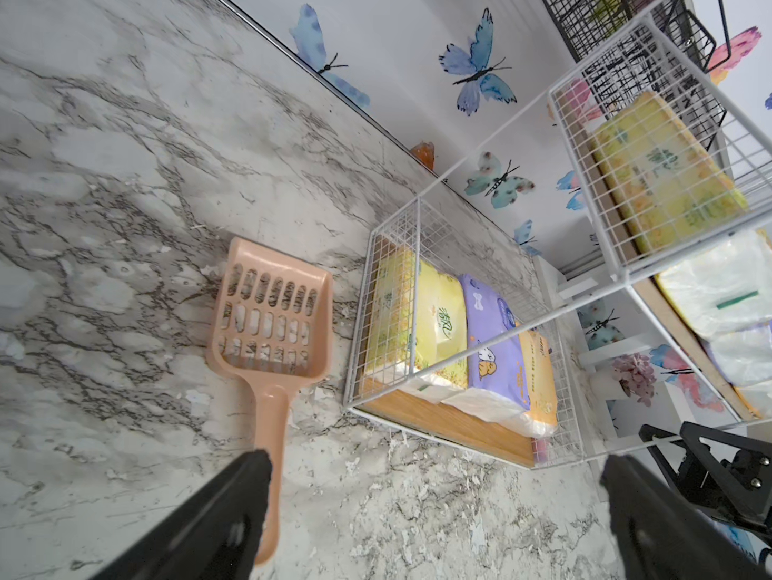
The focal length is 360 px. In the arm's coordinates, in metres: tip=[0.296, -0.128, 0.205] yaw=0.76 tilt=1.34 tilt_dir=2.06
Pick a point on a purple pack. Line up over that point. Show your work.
Purple pack: pixel (496, 398)
Where the gripper would land: (173, 548)
Error right in the picture ≈ 0.220 m
Error up in the picture ≈ 0.127 m
Picture right, in the arm's axes = (cos(yaw), sin(yaw)) = (cos(0.76), sin(0.76)) = (0.725, 0.689)
Picture up, in the arm's axes = (-sin(yaw), cos(yaw)) = (-0.689, 0.725)
Move = error right × picture right + error up × picture up = 0.220 × (0.725, 0.689) + 0.127 × (-0.689, 0.725) = (0.072, 0.244) m
New position = tip + move = (0.296, -0.128) + (0.072, 0.244) = (0.368, 0.116) m
Distance to move = √(0.072² + 0.244²) = 0.254 m
Lined up before moving (within 0.02 m)? 0.254 ≥ 0.02, so no
